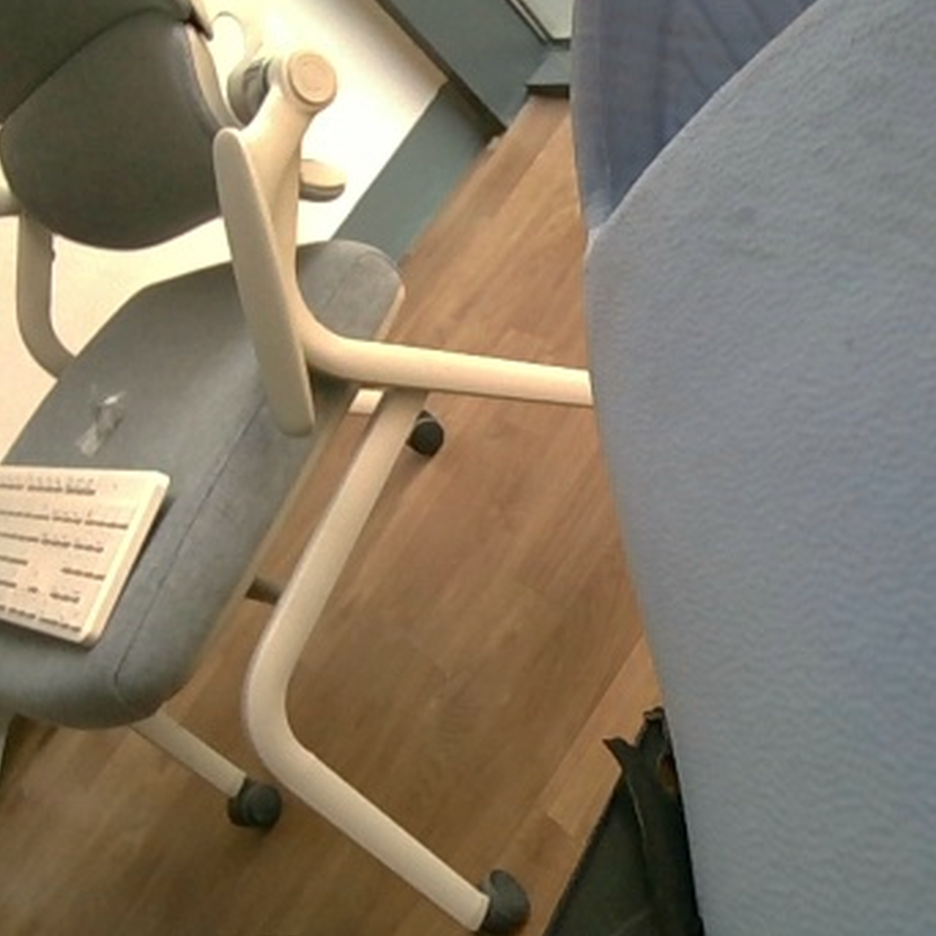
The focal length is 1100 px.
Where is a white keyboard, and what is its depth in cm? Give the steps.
Location: (28, 546)
Opposite edges: (4, 621), (52, 469)
Size in pixels = √((52 − 4)² + (621 − 469)²) = 159 px
Real size ≈ 12.3 cm
Depth = focal length × real size / size in pixels = 1100 × 12.3 / 159 = 85.1 cm
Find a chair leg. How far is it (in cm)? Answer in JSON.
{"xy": [491, 907], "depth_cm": 94.5}
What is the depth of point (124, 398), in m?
0.886
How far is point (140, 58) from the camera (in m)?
0.837
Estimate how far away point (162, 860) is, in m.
1.313
